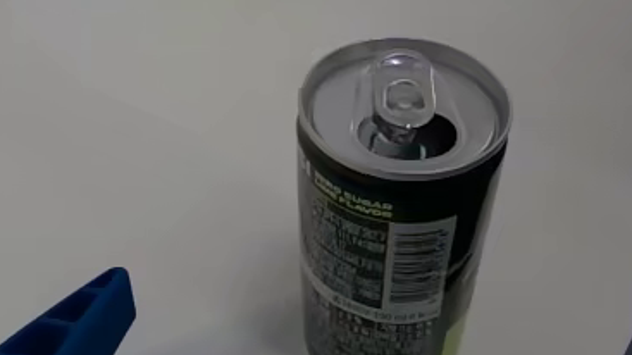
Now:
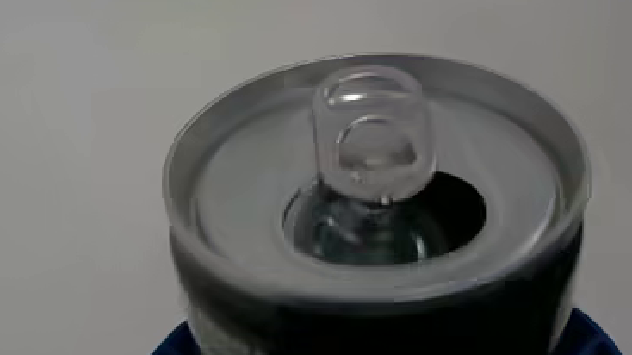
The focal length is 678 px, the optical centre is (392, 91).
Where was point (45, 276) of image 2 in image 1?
[137, 177]
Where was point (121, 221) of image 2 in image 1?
[189, 146]
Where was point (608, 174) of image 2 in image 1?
[547, 142]
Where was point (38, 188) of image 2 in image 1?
[126, 120]
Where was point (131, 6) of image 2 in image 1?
out of view
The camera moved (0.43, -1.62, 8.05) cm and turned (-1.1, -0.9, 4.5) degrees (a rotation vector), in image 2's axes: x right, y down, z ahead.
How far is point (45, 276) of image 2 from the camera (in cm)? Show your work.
Same point in image 1: (137, 177)
Lens distortion: small
Corrected for the turn = (137, 177) rotated by (1.1, 0.9, -4.5) degrees = (157, 183)
Parallax in x = 157 - 45 = 112 px
Pixels from centre = 157 - 392 = -235 px
Depth = (focal length * move right - pixels from centre * move ahead) / parallax = (678 * 0.43 - (-235) * 8.05) / 112 = (291.54 - (-1891.75)) / 112 = 2183.29 / 112 = 19.5 cm
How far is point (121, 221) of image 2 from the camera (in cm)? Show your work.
Same point in image 1: (189, 146)
Lens distortion: small
Corrected for the turn = (189, 146) rotated by (1.1, 0.9, -4.5) degrees = (205, 148)
Parallax in x = 205 - 121 = 84 px
Pixels from centre = 205 - 392 = -187 px
Depth = (focal length * move right - pixels from centre * move ahead) / parallax = (678 * 0.43 - (-187) * 8.05) / 84 = (291.54 - (-1505.35)) / 84 = 1796.89 / 84 = 21.4 cm
